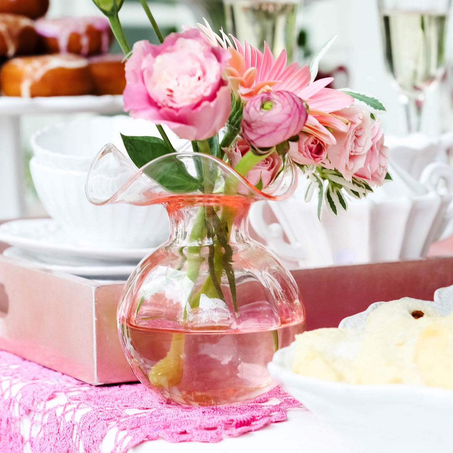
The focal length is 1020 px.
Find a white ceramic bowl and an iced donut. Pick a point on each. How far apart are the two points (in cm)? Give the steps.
White ceramic bowl: at (88, 139), depth: about 83.3 cm
Iced donut: at (74, 35), depth: about 122.7 cm
Offset in the image plane: about 17.3 cm
Depth offset = 122.7 - 83.3 = 39.4 cm
Total distance = sqrt(offset in the image plane^2 + depth offset^2) = sqrt(17.3^2 + 39.4^2) = 43.0 cm
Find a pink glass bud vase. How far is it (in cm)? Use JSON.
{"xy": [202, 280], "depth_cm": 56.6}
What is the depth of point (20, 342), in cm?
69.9
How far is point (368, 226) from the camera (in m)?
0.750
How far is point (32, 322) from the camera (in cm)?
68.1
